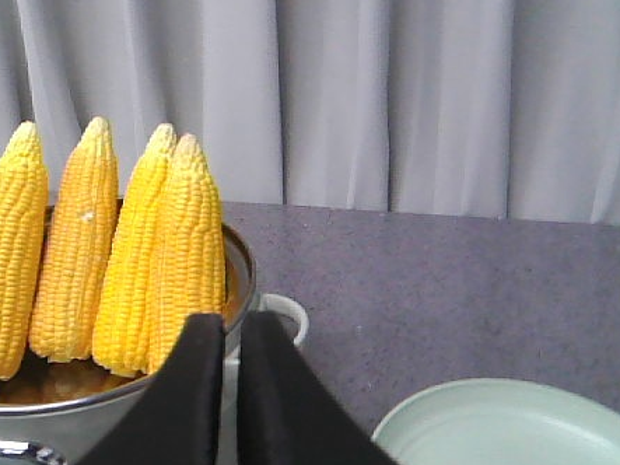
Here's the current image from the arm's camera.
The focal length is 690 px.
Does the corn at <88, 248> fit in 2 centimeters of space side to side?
no

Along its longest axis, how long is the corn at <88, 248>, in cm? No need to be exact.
about 18 centimeters

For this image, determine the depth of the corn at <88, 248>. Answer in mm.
about 490 millimeters

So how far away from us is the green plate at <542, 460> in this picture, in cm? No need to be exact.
about 45 centimeters

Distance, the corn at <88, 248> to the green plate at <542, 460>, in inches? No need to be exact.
about 13 inches

